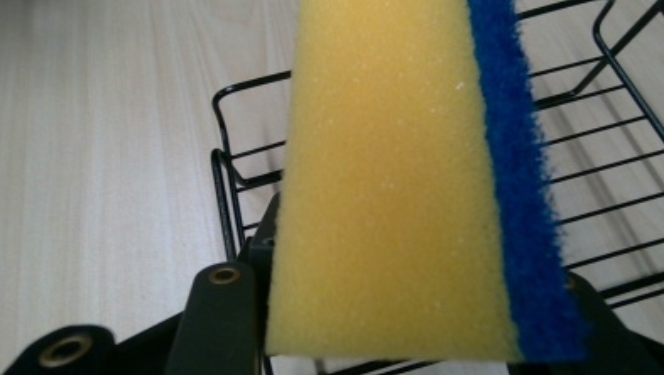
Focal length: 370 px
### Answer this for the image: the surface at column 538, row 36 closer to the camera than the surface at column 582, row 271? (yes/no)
No.

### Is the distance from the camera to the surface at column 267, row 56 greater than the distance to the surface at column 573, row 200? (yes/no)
Yes.

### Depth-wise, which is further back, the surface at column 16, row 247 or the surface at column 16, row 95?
The surface at column 16, row 95.

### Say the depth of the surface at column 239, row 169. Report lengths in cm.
20.6 cm.

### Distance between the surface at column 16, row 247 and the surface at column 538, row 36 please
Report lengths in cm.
32.5 cm.

